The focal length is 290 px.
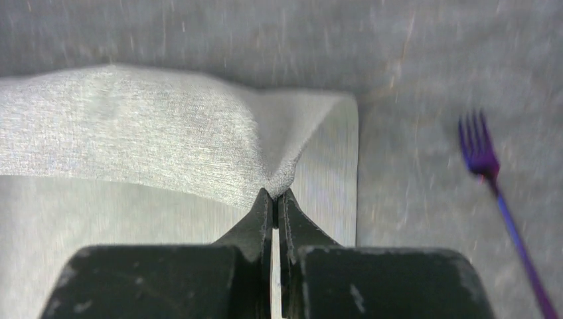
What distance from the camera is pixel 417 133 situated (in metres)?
0.252

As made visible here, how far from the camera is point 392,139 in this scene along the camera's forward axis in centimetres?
25.7

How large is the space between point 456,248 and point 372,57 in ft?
0.603

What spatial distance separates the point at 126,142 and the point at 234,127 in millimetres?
97

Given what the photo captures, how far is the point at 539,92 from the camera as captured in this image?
0.755 feet

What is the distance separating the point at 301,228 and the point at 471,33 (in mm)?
251

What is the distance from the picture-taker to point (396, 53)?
0.254 meters

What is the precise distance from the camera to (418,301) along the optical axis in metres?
0.030

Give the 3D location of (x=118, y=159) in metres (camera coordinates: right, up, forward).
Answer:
(-0.130, 0.001, 0.230)

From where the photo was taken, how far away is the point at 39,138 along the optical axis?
0.823 feet

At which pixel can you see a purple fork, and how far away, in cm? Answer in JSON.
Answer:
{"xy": [494, 186], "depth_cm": 23.8}

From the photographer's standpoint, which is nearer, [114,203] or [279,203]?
[279,203]

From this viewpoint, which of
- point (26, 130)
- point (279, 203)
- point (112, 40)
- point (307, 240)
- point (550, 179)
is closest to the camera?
point (307, 240)

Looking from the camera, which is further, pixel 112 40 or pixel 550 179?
pixel 112 40

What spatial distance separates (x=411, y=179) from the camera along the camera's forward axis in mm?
254

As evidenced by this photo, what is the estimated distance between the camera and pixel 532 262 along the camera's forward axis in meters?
0.235

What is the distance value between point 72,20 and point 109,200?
21.7 centimetres

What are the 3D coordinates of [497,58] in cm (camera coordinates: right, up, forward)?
(18.1, 8.4, 23.6)
